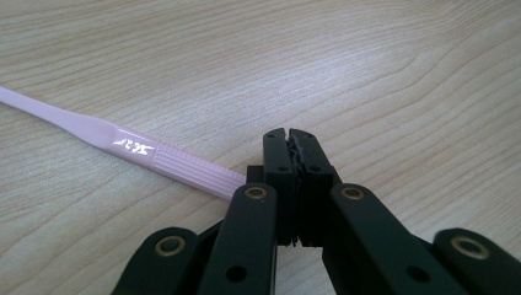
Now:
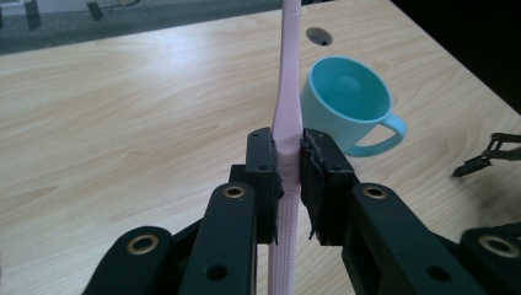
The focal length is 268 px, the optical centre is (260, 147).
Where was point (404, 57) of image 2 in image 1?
out of view
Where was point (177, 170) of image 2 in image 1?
out of view
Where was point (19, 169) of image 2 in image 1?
out of view
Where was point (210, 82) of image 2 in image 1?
out of view
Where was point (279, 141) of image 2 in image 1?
moved
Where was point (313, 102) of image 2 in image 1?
out of view
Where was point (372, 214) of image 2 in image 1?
on the gripper
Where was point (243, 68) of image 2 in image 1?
out of view
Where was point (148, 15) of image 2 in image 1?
out of view
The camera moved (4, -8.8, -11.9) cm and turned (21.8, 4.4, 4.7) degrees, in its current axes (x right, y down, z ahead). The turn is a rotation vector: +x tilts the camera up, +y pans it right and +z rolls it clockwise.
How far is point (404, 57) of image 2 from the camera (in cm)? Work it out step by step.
In image 1: out of view, so can't triangulate
Depth by eye ≈ 49.5 cm
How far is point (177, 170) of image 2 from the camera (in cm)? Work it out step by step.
In image 1: out of view, so can't triangulate
Depth by eye ≈ 28.9 cm
